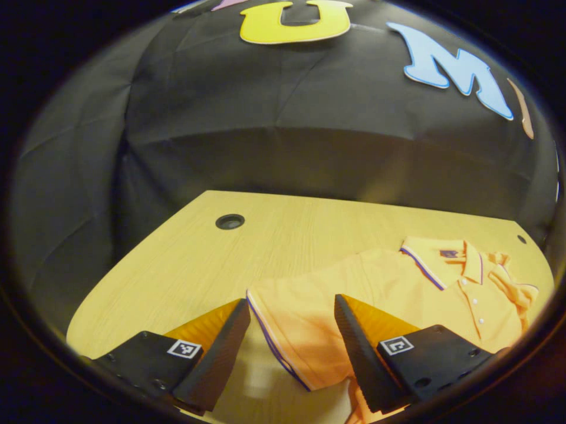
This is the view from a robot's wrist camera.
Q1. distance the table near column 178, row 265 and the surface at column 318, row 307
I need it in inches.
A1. roughly 7.9 in

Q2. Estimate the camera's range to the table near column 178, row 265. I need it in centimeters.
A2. Depth: 23.4 cm.

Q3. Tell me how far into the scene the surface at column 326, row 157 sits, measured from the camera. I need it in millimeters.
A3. Roughly 404 mm.

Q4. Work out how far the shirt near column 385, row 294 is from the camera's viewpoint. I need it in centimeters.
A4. Somewhere near 18.0 cm.

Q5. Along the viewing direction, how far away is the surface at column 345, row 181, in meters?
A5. It's roughly 0.422 m from the lens.

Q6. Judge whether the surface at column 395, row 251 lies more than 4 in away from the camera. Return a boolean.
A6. true

